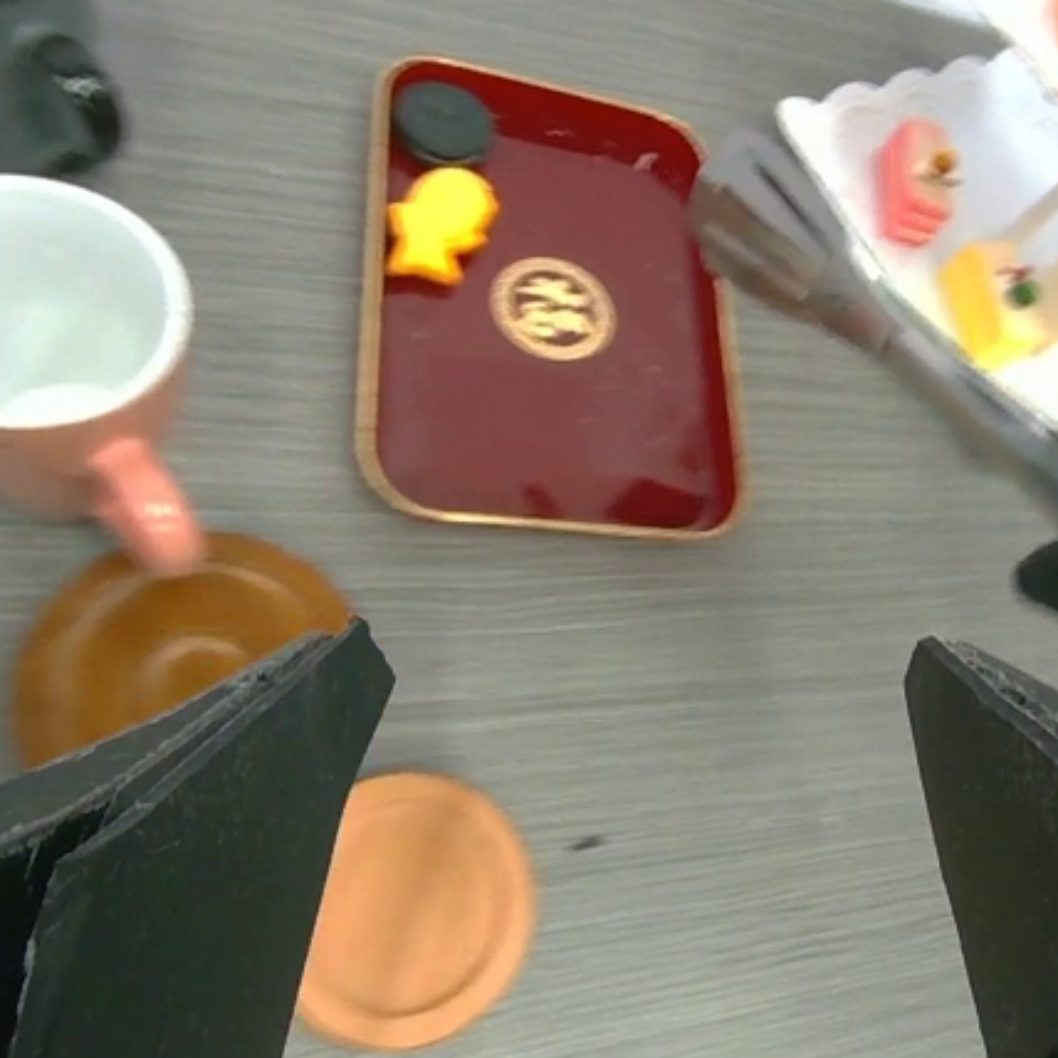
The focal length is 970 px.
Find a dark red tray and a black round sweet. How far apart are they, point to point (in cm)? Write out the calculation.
Dark red tray: at (480, 431), depth ≈ 41.4 cm
Black round sweet: at (443, 122), depth ≈ 45.3 cm
Offset in the image plane ≈ 15.2 cm
Depth offset = 45.3 - 41.4 = 3.9 cm
Straight-line distance = √(offset in the image plane² + depth offset²) = √(15.2² + 3.9²) = 15.7 cm
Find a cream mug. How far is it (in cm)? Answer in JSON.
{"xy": [30, 307], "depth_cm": 30.7}
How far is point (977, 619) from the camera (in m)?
0.49
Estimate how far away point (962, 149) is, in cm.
61.3
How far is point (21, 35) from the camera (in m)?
0.32
